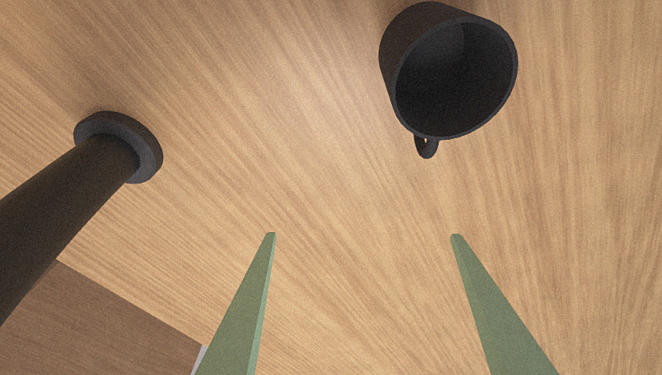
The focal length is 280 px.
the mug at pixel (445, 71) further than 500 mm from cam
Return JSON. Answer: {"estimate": false}
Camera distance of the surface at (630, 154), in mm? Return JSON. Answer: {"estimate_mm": 319}
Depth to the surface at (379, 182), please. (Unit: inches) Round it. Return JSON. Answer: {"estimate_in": 14}
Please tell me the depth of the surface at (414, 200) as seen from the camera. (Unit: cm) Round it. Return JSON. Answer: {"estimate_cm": 37}
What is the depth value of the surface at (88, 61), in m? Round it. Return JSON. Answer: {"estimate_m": 0.28}
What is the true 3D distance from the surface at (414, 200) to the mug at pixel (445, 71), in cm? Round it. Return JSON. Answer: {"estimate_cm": 16}
